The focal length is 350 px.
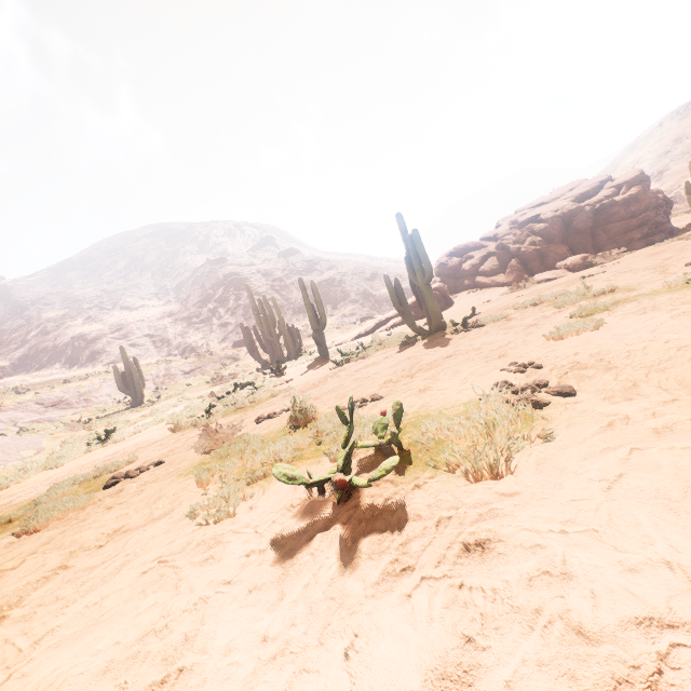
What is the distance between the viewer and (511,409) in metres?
2.83

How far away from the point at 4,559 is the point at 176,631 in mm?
3284

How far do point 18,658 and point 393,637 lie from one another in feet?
7.32

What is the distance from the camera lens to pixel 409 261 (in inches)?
412

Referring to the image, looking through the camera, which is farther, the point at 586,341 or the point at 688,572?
the point at 586,341

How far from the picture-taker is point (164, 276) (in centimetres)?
7625

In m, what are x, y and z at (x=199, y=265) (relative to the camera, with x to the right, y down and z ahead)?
(-31.28, -17.20, 73.88)

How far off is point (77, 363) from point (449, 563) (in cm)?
6284

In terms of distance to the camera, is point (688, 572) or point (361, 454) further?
point (361, 454)

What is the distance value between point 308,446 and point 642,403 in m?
3.01

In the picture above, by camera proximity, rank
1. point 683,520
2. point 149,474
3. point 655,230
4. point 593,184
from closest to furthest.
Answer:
1. point 683,520
2. point 149,474
3. point 655,230
4. point 593,184

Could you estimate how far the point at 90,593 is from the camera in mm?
2363

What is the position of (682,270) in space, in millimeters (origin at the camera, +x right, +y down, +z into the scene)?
(6973, -1551, 7141)

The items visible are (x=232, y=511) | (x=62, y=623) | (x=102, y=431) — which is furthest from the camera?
(x=102, y=431)

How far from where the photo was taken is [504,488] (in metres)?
1.96

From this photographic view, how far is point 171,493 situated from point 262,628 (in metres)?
2.87

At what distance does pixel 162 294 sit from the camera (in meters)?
71.1

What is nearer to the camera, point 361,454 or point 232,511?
point 232,511

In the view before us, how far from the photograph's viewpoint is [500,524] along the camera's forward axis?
1675 millimetres

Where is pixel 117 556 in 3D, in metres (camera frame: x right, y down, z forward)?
(-1.87, 1.73, 2.83)

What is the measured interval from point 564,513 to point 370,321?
30.0 m

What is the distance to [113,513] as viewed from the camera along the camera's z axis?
3934mm

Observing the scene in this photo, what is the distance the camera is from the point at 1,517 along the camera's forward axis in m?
5.15
